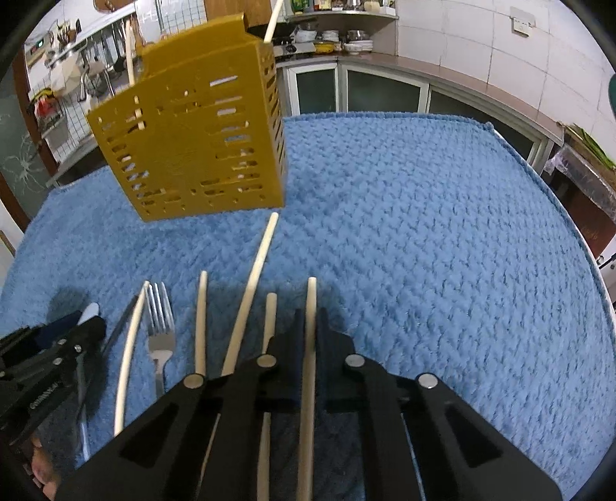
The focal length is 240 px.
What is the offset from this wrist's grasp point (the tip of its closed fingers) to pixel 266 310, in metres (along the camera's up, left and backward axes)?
(0.003, 0.026, -0.005)

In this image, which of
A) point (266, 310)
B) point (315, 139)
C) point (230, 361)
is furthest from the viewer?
point (315, 139)

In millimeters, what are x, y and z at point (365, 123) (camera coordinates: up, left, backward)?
(181, -79, -291)

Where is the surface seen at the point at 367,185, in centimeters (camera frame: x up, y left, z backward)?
(6.1, -5.3, -20.3)

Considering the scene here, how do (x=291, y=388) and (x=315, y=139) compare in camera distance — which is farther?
(x=315, y=139)

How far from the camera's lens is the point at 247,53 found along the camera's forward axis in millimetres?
97

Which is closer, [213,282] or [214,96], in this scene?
[214,96]

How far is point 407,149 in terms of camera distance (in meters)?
0.242

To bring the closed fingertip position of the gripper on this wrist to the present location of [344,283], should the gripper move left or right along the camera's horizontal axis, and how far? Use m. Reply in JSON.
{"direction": "right", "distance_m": 0.021}

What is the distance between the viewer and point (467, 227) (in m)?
0.166

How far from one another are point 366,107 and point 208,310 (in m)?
1.260

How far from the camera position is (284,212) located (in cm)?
18.7

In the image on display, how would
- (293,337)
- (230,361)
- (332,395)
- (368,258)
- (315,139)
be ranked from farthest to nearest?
(315,139), (368,258), (230,361), (293,337), (332,395)

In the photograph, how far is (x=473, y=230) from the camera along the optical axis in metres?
0.164

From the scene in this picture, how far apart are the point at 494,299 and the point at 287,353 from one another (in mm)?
146

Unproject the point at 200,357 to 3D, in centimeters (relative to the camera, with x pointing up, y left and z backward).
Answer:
(-6.0, 6.2, -11.7)

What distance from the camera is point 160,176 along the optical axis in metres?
0.161

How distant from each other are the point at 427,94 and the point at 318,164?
84.6 centimetres

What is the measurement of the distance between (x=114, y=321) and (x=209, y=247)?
103 mm

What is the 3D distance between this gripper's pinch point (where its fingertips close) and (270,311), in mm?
23

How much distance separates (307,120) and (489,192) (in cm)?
25.8

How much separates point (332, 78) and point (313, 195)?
3.979ft

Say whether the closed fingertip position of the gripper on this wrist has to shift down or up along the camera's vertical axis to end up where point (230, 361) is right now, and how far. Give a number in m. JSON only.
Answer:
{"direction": "down", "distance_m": 0.022}

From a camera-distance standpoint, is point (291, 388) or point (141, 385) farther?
point (141, 385)

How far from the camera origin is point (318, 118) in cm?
30.7

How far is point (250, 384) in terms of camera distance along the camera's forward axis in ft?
0.203

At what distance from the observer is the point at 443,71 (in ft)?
2.458
